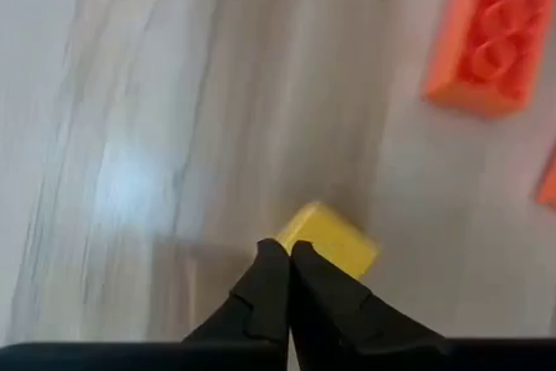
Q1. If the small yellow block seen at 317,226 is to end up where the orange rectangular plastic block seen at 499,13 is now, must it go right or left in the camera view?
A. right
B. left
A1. A

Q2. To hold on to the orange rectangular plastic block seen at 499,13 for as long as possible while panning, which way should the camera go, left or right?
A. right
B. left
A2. A

